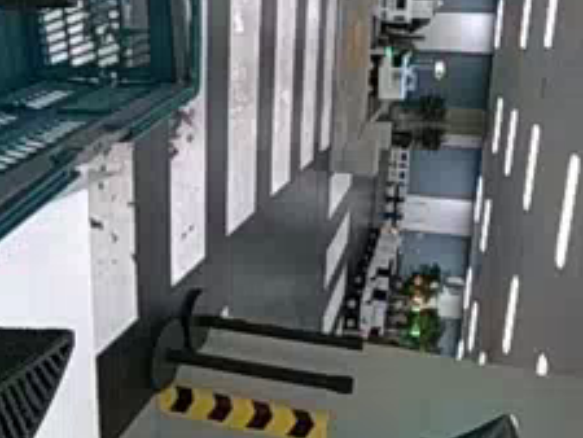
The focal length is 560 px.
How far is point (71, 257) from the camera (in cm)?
59.3
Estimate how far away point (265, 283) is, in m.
4.350
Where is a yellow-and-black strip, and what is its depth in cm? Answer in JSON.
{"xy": [270, 421], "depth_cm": 248.8}
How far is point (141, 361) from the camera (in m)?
2.409
